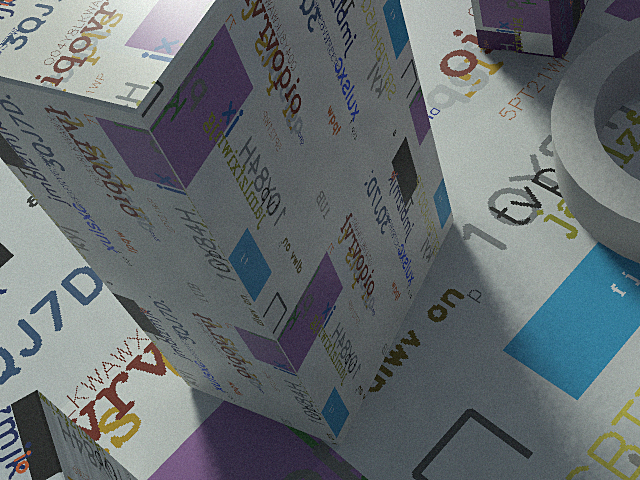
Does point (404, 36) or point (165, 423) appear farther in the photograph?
point (165, 423)

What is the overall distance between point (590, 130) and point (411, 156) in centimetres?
7.3

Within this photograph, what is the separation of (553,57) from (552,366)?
141 mm

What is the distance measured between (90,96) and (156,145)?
0.053ft

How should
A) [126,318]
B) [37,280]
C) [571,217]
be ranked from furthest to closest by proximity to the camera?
[37,280], [126,318], [571,217]

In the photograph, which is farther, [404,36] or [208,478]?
[208,478]

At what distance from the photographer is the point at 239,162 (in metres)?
0.218

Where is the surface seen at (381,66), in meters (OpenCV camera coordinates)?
(0.018, -0.050, 0.270)

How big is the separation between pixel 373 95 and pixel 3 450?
142mm

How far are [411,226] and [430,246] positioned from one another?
0.076 ft

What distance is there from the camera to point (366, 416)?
0.318 metres

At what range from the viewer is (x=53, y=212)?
0.255 metres

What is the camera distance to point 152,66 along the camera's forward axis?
190 millimetres

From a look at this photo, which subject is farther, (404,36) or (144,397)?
(144,397)

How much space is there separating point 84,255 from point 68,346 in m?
0.106

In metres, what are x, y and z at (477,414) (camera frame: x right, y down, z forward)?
(0.052, 0.057, 0.308)

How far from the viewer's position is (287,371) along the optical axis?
0.897 ft

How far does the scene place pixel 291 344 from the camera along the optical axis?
0.264 meters

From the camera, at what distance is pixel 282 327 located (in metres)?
0.257

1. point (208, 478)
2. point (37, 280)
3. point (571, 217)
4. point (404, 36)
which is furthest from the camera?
point (37, 280)

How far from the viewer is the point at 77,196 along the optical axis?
236mm

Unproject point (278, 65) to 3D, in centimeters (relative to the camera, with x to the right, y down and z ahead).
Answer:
(-1.0, -4.1, 22.3)

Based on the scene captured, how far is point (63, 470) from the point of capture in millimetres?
247
